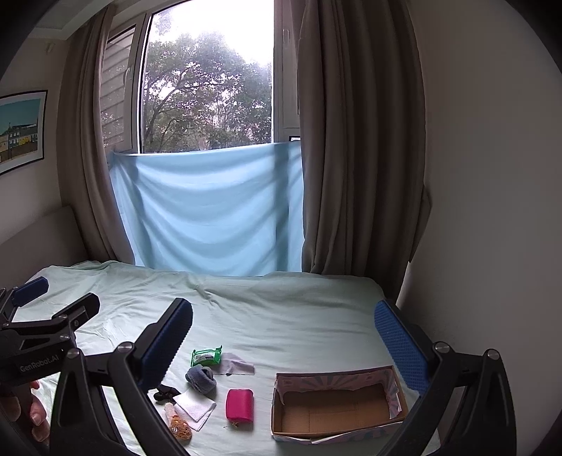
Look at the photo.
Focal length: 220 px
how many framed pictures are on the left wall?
There is one framed picture on the left wall.
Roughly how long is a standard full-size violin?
A full-size violin is about 60 cm long overall.
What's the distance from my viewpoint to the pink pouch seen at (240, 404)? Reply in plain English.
The z-distance from the camera to the pink pouch seen at (240, 404) is 15.8 in.
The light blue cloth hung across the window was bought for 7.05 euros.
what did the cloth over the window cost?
7.05 euros
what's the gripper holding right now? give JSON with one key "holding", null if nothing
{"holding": null}
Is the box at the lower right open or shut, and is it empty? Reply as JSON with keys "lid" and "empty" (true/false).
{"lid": "open", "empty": true}
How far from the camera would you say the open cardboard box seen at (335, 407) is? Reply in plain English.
The depth of the open cardboard box seen at (335, 407) is 15.7 in.
